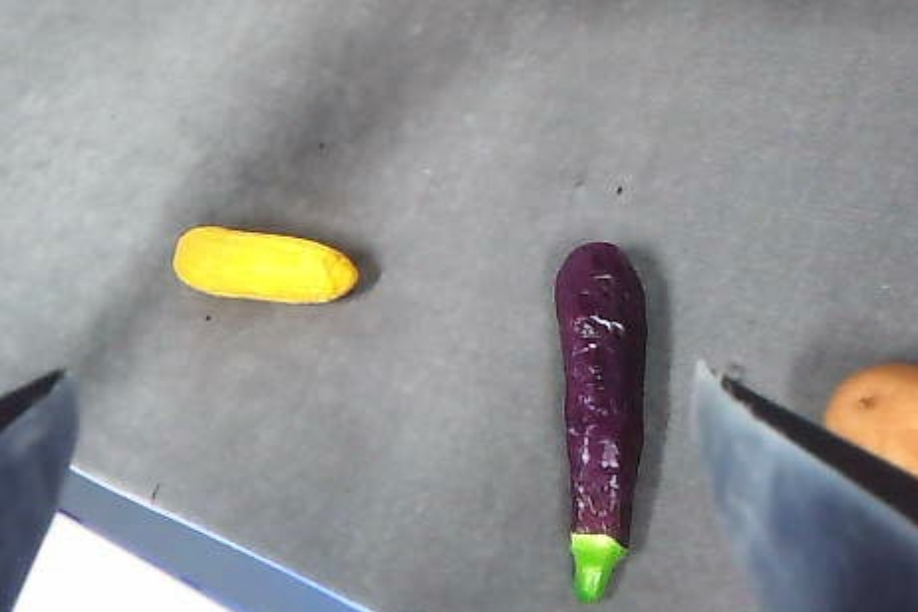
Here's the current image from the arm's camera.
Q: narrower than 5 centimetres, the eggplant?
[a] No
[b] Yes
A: b
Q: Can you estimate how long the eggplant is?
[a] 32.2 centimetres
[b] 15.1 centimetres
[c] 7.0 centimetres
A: b
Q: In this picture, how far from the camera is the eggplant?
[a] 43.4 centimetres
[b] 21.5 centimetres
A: a
